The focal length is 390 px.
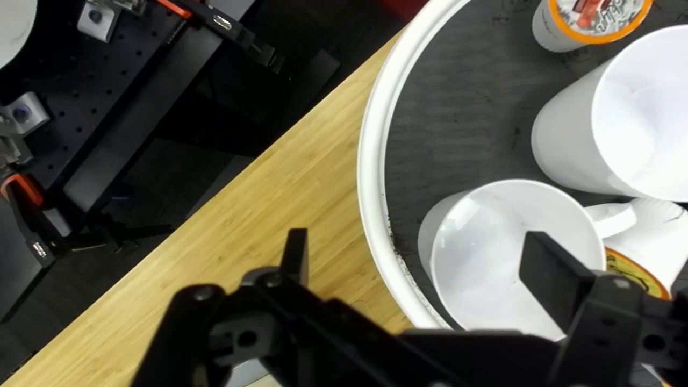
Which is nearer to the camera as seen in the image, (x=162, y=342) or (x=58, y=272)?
(x=162, y=342)

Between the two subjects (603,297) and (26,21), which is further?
(26,21)

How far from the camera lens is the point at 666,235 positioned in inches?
7.92

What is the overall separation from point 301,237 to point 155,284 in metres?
0.385

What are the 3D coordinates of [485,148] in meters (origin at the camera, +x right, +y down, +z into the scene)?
(0.091, -0.030, 0.254)

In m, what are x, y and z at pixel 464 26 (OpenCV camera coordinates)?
(0.077, -0.108, 0.252)

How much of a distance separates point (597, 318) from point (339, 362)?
6.1 centimetres

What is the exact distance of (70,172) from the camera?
0.422 m

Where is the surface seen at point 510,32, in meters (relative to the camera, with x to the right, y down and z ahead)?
(0.105, -0.103, 0.250)

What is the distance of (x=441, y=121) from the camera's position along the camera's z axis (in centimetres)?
25.5

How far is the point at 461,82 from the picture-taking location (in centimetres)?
25.3

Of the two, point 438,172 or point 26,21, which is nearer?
point 438,172

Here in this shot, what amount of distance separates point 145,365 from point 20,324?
1.661 m

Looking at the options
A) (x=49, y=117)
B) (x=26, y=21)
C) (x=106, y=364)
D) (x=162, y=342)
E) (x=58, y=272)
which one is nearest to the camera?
(x=162, y=342)

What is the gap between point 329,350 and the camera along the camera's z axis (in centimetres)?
8.6

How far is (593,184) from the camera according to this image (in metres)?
0.200

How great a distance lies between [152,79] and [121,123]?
0.058 metres

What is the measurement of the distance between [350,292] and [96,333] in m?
0.307

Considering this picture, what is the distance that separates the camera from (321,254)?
437 millimetres

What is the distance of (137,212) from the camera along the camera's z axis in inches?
48.07

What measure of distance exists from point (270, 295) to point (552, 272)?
0.098m

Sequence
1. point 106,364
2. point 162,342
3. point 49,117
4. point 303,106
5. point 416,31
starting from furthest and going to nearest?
1. point 303,106
2. point 106,364
3. point 49,117
4. point 416,31
5. point 162,342

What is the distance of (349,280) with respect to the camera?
434 mm
